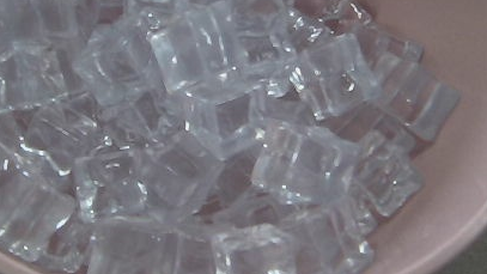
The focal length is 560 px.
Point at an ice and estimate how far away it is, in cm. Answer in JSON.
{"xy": [254, 255], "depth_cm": 14.7}
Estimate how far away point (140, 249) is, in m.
0.15
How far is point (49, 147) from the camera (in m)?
0.17
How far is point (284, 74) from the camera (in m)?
0.19
